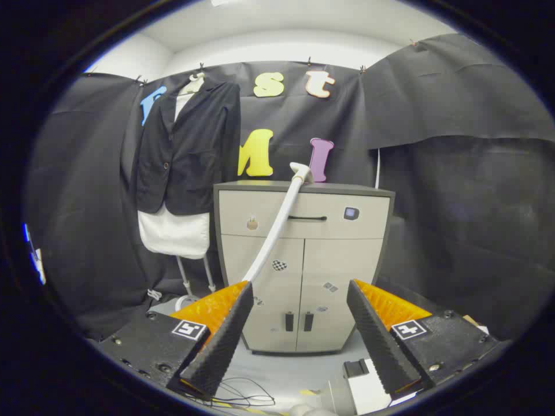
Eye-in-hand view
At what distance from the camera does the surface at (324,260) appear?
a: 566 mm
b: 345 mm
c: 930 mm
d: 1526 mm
a: 566 mm

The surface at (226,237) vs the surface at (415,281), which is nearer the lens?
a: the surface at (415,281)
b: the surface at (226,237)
b: the surface at (226,237)

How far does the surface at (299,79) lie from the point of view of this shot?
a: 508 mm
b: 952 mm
b: 952 mm

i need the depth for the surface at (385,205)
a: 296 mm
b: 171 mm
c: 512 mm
c: 512 mm

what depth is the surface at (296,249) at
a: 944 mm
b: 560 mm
b: 560 mm

